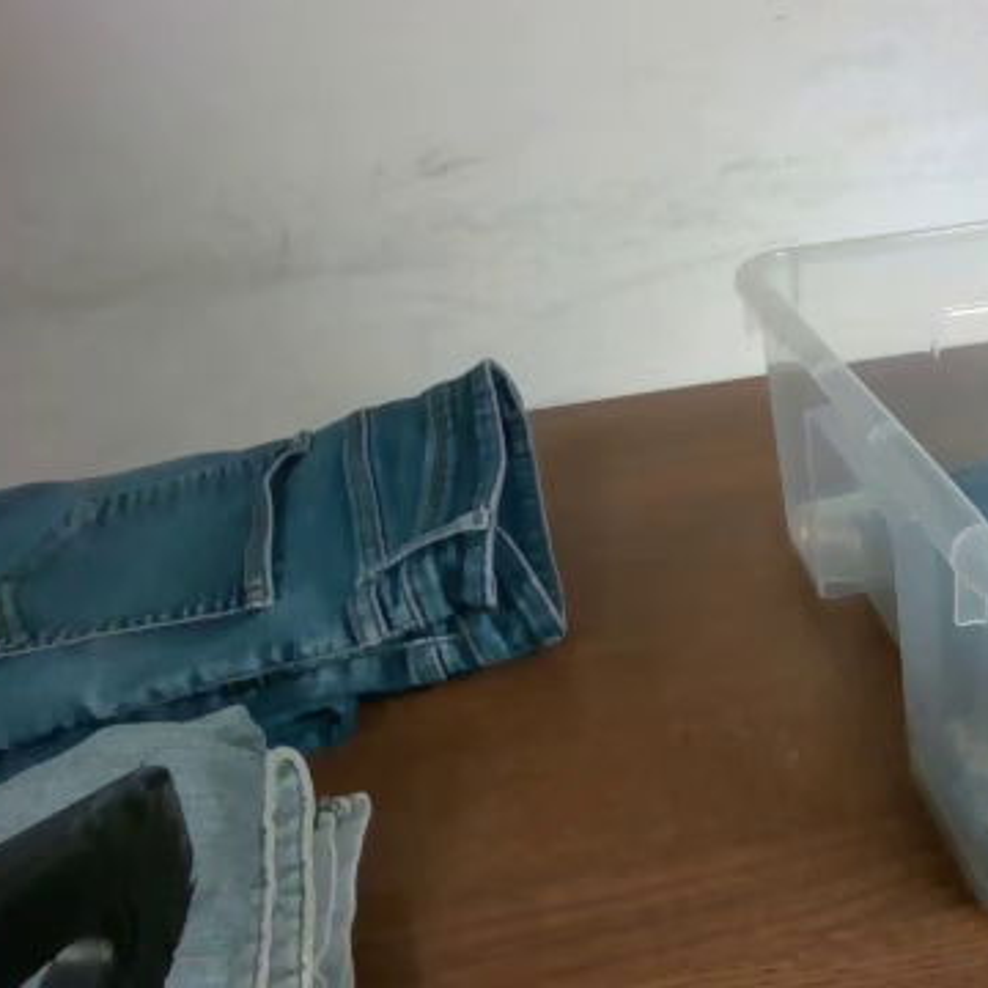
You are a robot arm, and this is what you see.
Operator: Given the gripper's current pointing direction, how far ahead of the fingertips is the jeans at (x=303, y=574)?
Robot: 281 mm.
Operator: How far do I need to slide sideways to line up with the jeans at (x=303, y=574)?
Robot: Left by 150 mm.
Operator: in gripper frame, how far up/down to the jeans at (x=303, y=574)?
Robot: Down by 141 mm.
